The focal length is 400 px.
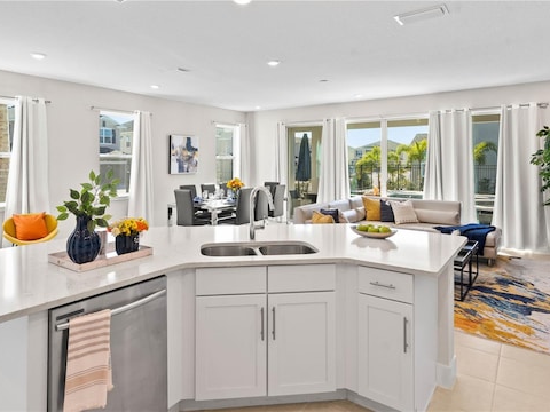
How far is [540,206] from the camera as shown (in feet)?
20.6

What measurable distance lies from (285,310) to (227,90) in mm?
5039

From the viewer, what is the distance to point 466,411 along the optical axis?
2.29 meters

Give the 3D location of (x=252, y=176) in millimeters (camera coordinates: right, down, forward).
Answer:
(-533, -677, 9192)

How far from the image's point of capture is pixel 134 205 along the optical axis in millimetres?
6497

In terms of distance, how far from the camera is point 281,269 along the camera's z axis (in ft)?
6.96

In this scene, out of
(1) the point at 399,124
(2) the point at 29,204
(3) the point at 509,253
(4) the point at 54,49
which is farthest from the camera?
(1) the point at 399,124

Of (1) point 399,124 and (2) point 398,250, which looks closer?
(2) point 398,250

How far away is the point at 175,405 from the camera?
205 centimetres

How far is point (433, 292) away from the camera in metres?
2.34

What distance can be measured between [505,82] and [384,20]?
12.1ft

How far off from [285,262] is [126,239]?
0.85m

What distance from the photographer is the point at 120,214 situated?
6545 mm

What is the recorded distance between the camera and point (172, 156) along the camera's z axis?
24.0ft

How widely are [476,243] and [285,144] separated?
4830 mm

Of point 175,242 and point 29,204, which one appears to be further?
point 29,204

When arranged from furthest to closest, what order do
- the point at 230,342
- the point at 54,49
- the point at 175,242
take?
the point at 54,49 > the point at 175,242 > the point at 230,342

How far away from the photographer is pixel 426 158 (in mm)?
7160

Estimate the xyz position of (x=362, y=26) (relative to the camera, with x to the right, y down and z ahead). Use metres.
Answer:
(0.77, -1.60, 3.62)

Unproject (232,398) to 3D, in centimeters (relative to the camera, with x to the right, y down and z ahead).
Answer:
(-24, 104, 214)

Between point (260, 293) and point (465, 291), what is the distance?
10.0 ft

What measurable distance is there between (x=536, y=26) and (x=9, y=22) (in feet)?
15.1

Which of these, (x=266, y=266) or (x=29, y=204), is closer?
(x=266, y=266)
